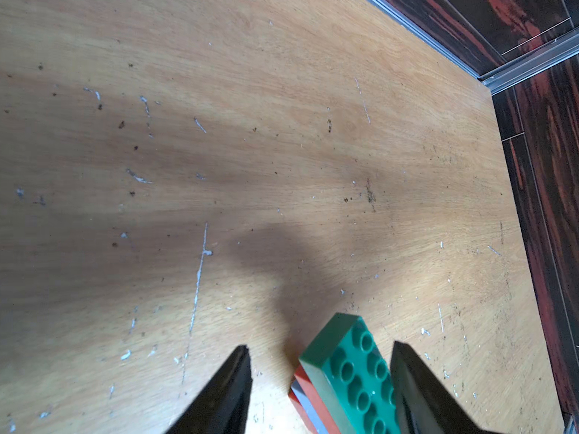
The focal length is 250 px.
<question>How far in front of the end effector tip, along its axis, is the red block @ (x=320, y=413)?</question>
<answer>1.8 cm</answer>
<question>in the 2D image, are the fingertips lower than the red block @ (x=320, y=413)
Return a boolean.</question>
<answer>false</answer>
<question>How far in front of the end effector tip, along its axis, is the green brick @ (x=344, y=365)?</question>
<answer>1.6 cm</answer>
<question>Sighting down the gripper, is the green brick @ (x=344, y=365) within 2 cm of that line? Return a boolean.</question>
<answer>false</answer>
